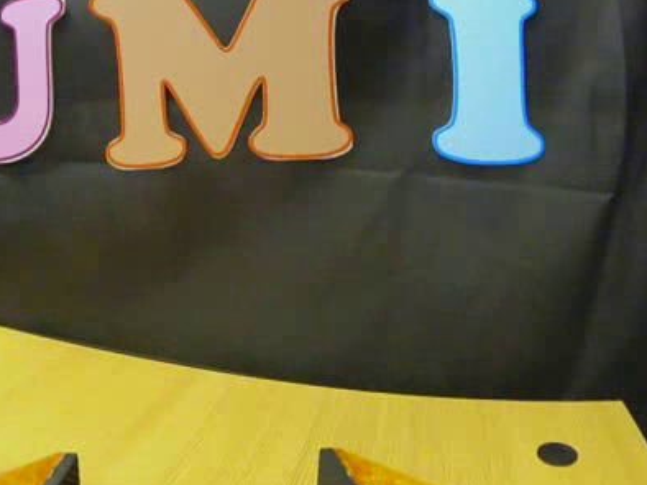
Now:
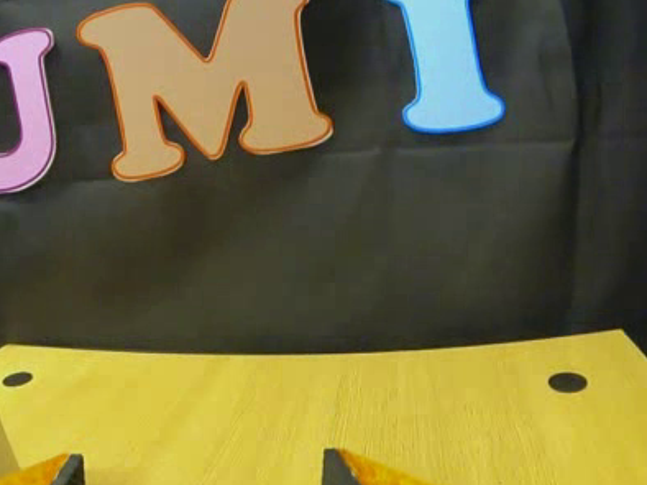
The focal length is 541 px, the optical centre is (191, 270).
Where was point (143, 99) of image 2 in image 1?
[151, 82]
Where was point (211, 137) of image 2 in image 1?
[218, 133]
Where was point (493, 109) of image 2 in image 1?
[531, 146]
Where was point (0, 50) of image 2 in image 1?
[9, 12]
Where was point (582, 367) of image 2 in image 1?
[574, 438]
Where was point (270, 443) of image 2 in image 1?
[219, 482]
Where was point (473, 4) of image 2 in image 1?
[528, 28]
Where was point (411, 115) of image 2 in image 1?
[441, 140]
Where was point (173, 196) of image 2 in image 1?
[169, 191]
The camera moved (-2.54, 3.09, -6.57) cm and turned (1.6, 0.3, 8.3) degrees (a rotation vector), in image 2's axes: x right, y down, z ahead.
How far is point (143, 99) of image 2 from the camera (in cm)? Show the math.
In image 1: (151, 82)
Lens distortion: too large to triangulate
Depth ≈ 75.0 cm
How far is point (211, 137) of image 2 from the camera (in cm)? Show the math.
In image 1: (218, 133)
Lens distortion: too large to triangulate
Depth ≈ 74.5 cm
